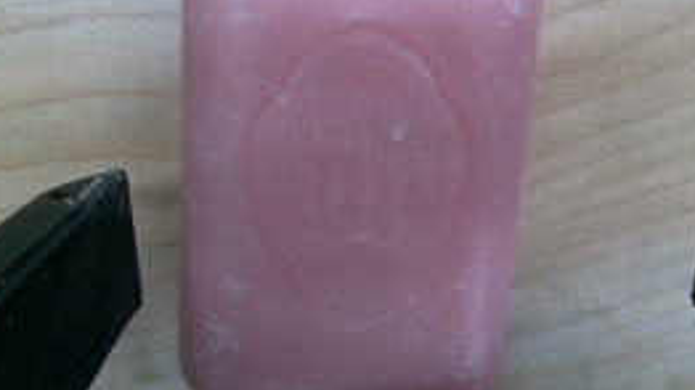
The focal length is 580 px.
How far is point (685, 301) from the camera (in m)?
0.122
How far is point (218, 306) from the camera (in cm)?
8.3
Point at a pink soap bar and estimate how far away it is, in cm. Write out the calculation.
Pixel: (362, 9)
Opposite edges: (183, 150), (520, 164)
Size in pixels = √((520 - 183)² + (164 - 150)²) = 337 px
Real size ≈ 4.8 cm
Distance = focal length · real size / size in pixels = 580 · 4.8 / 337 = 8.3 cm
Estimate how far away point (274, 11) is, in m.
0.076
